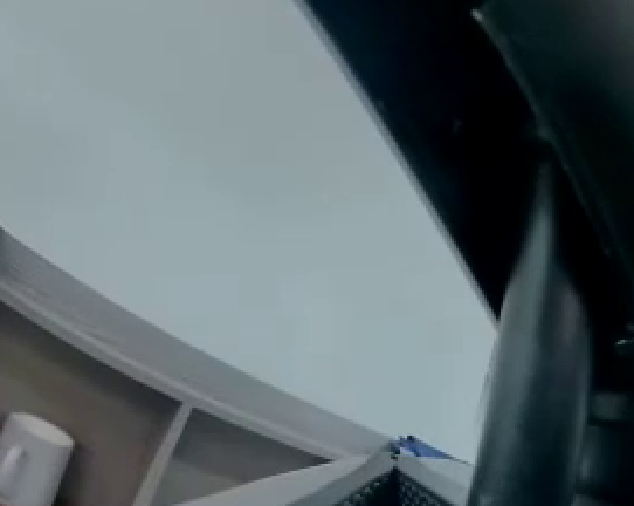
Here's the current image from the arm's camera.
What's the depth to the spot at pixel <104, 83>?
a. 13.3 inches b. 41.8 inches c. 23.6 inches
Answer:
c. 23.6 inches
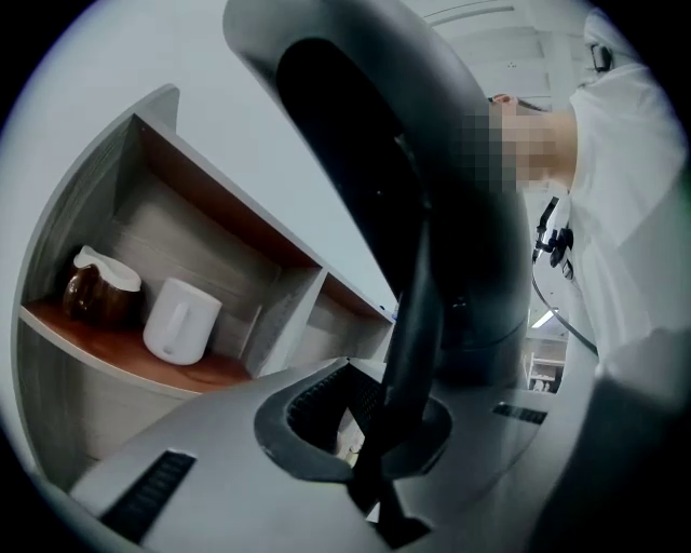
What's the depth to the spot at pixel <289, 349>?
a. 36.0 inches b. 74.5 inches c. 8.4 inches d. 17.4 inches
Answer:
c. 8.4 inches
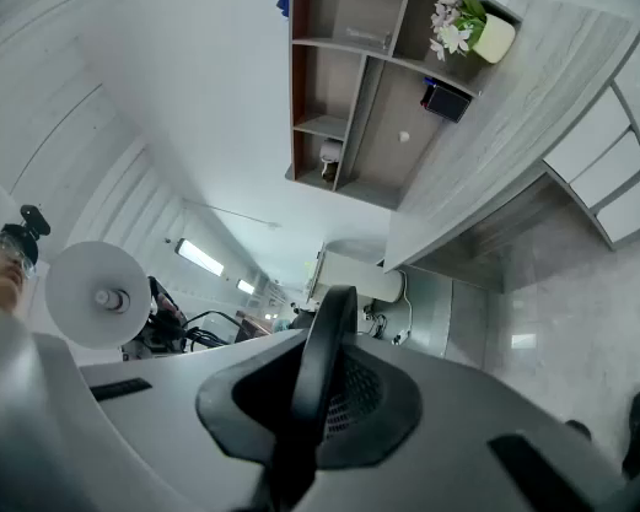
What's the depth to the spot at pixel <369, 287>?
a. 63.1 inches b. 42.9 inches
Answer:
a. 63.1 inches
